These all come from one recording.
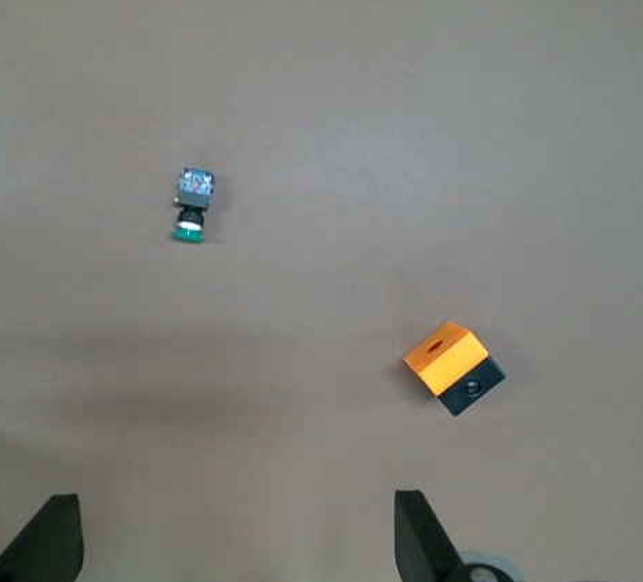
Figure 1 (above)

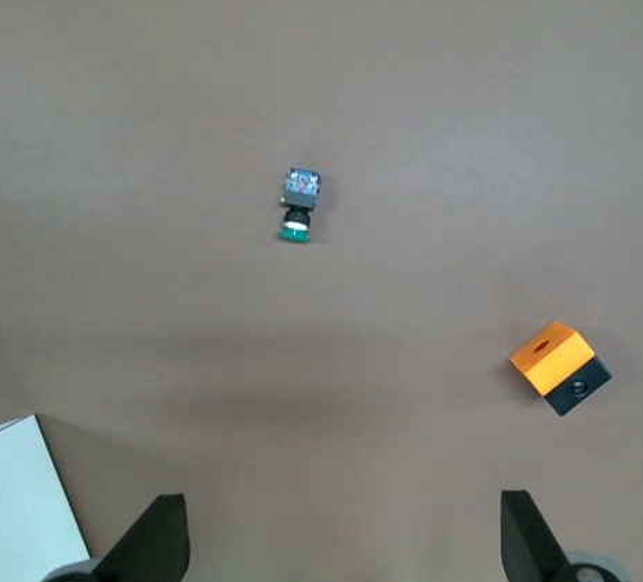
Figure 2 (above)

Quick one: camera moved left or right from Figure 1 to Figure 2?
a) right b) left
b
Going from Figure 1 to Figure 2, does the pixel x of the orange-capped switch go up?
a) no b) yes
b
